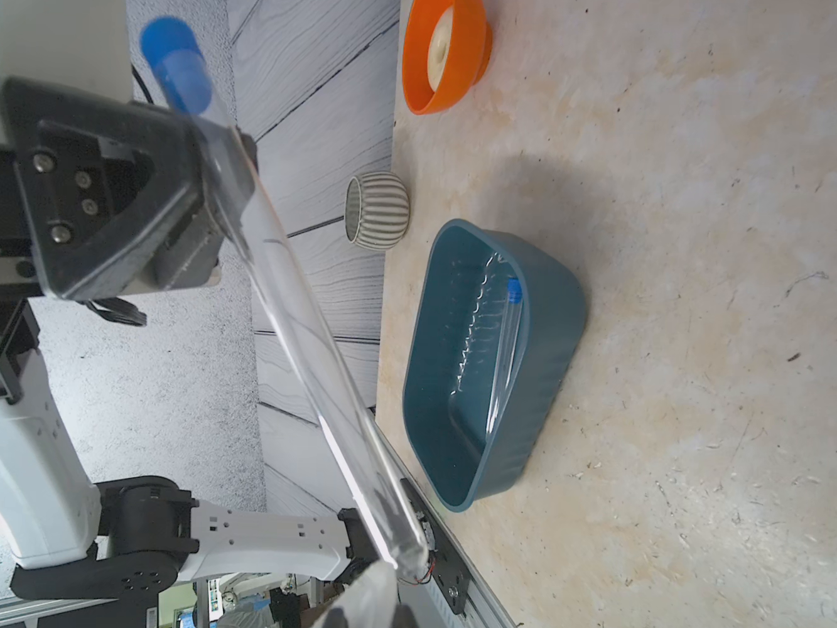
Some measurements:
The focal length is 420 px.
Q1. Estimate the distance from the camera to the blue cap seen at 170,48. In cm, please.
A1. The blue cap seen at 170,48 sits about 11.6cm away.

Q2. the blue cap seen at 170,48, width
In cm, please.
A2. It measures about 1.4cm.

Q3. how far is it the blue cap seen at 170,48 to the orange bowl seen at 450,93
In cm, please.
A3. Close to 34.9cm.

Q4. What does the blue cap seen at 170,48 measure lengthwise (cm)?
A4. It's 2.8cm long.

